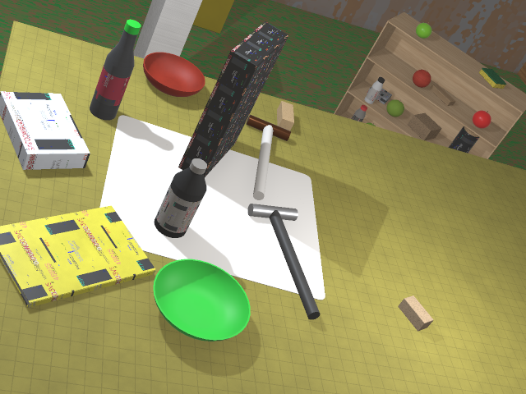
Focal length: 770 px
- the box at (285, 116) z distance from camera: 6 ft
- the bottle at (182, 200) z distance from camera: 5 ft
- the bowl at (201, 300) z distance from camera: 5 ft
